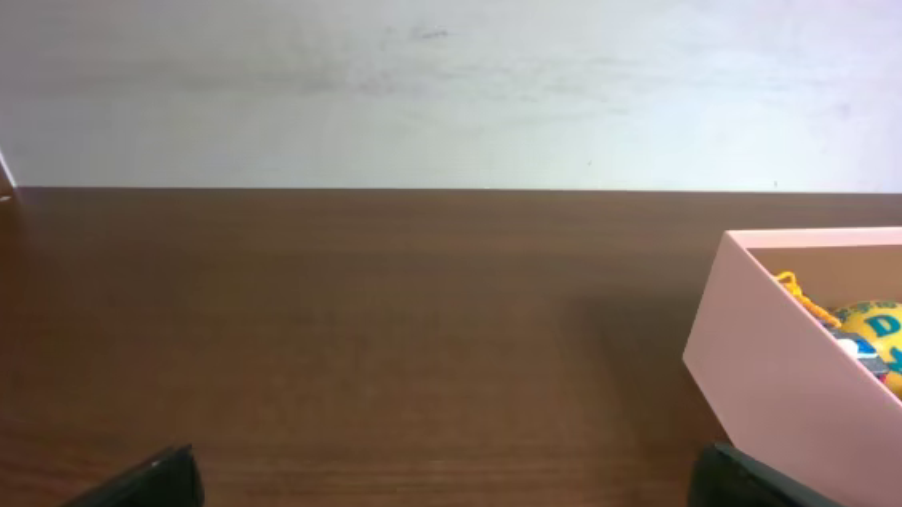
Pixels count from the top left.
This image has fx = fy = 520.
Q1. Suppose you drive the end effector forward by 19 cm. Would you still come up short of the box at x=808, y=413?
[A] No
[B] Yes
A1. A

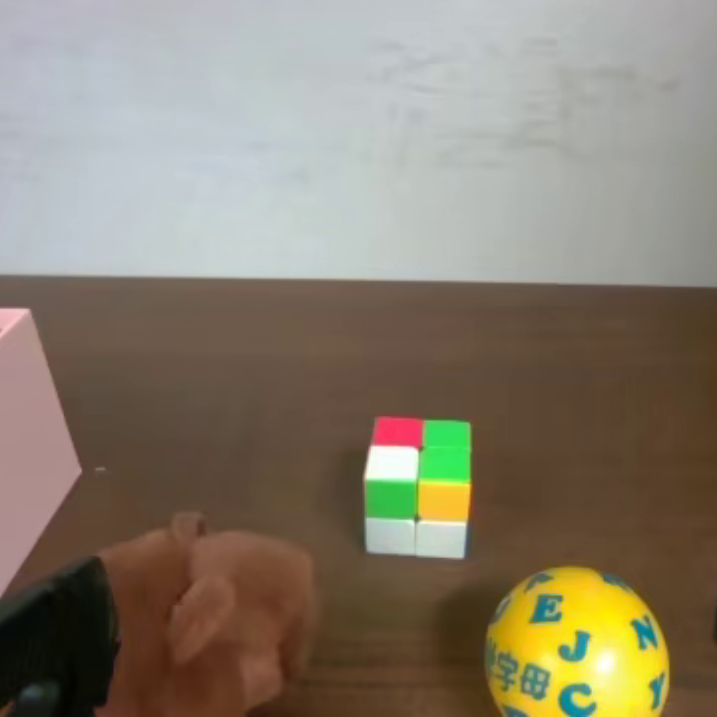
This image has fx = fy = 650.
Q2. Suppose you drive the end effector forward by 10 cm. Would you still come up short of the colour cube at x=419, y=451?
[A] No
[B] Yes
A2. B

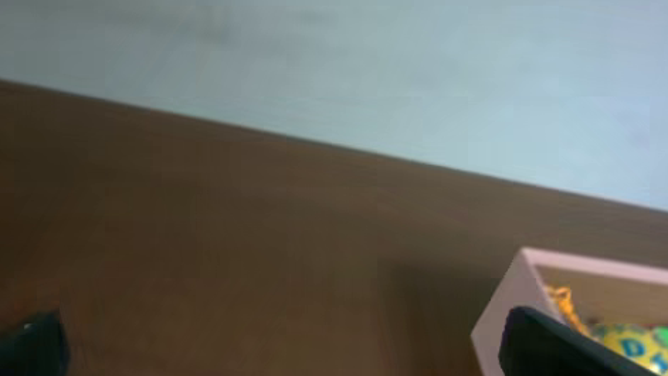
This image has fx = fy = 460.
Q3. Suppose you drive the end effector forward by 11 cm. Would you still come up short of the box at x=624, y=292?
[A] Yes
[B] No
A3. A

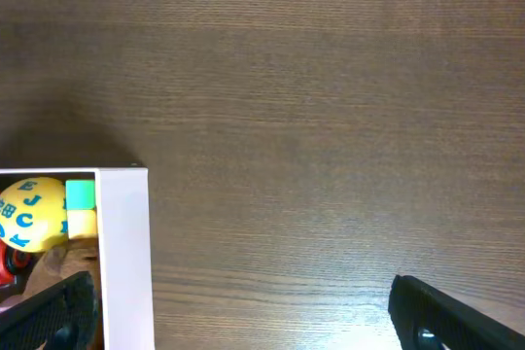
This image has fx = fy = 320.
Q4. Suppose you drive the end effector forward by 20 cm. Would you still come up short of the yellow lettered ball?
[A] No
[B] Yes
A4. A

